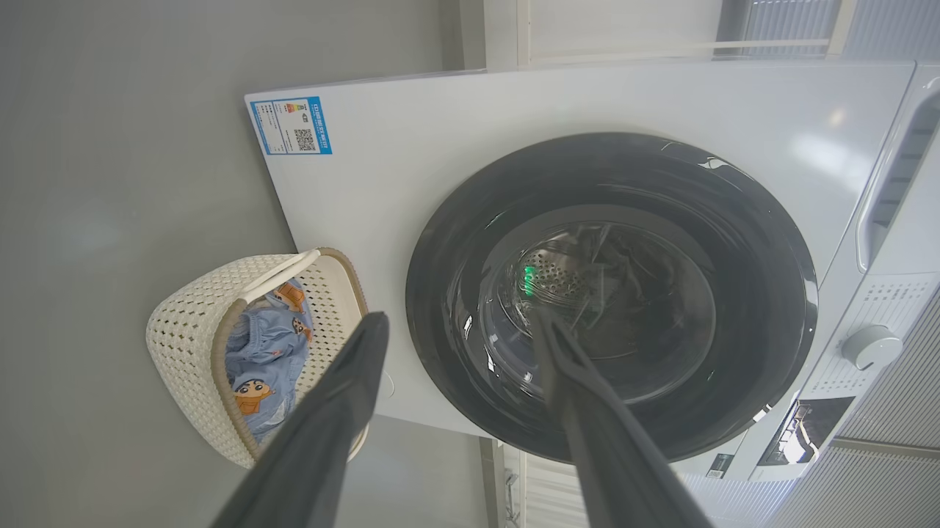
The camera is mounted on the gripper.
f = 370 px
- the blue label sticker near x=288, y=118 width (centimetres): 6.5
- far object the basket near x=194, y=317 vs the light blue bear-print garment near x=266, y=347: light blue bear-print garment
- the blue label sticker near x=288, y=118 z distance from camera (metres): 0.436
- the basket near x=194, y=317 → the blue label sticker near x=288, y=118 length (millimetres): 248
